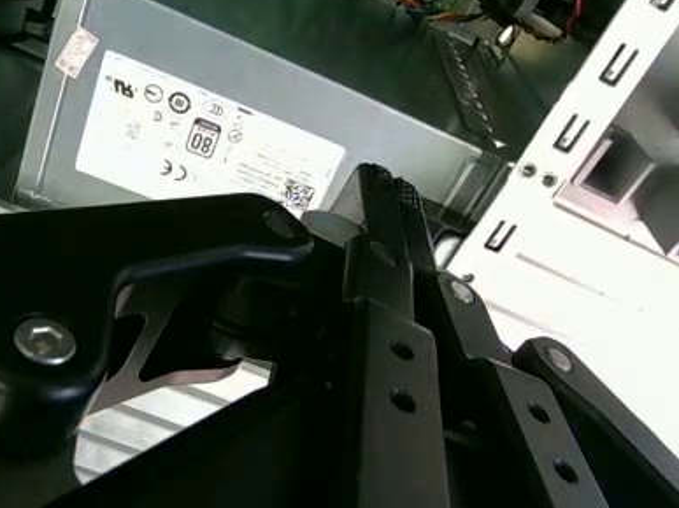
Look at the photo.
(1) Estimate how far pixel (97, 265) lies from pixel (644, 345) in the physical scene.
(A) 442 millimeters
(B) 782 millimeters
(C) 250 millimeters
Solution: (A)
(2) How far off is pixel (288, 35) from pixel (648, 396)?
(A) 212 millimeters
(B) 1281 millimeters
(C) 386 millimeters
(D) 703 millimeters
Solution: (C)
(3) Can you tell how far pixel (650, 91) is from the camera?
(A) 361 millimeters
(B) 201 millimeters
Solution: (A)
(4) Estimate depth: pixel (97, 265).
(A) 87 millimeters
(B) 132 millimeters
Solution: (A)
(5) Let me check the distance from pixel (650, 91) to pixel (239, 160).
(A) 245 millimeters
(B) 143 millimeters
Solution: (A)
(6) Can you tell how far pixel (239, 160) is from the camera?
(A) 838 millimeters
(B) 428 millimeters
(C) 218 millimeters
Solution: (C)
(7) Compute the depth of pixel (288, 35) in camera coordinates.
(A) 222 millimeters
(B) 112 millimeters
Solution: (A)
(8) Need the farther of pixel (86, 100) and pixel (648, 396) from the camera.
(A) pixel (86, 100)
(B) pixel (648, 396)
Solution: (B)
